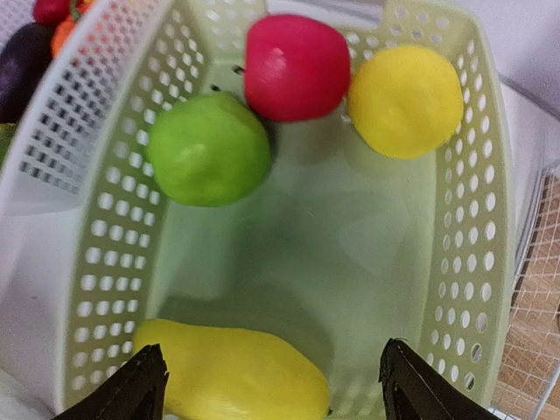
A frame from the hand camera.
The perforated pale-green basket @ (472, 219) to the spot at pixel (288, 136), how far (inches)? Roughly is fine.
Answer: 5 inches or so.
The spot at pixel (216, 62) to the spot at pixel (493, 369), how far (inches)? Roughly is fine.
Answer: 11 inches or so.
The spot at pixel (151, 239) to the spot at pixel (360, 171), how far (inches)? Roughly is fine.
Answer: 6 inches or so.
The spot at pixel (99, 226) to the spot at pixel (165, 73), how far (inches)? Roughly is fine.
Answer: 4 inches or so.
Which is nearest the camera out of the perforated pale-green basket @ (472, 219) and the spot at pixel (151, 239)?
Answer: The perforated pale-green basket @ (472, 219) is nearer.
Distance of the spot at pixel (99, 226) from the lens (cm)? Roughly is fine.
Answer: 14 centimeters or so.
